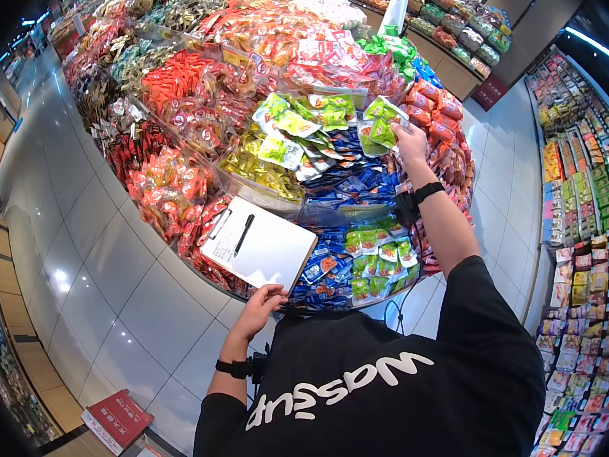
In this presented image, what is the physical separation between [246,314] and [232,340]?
0.062 m

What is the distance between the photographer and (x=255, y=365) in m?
0.417

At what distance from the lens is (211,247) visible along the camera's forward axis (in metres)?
0.683

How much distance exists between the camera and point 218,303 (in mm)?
1433

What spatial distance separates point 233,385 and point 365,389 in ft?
0.916

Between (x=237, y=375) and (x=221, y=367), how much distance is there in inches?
1.35

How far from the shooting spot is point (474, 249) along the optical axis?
33.4cm

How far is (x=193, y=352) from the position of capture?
51.94 inches

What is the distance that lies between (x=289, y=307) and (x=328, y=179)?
39.4 cm

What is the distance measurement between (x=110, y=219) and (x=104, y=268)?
15.21 inches

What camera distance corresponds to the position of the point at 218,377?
366mm

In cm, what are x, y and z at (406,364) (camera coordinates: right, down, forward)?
(12.8, 17.5, 24.2)

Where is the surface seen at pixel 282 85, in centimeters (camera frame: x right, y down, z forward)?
(-7.1, -43.3, 61.3)

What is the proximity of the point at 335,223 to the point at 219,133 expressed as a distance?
18.74 inches

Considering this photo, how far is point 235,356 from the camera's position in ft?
1.287

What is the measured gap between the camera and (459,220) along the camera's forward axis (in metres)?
0.350

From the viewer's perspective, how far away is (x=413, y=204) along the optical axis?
0.448 meters

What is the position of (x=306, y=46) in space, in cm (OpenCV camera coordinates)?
(0.0, -52.4, 52.7)

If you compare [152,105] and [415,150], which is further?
[152,105]
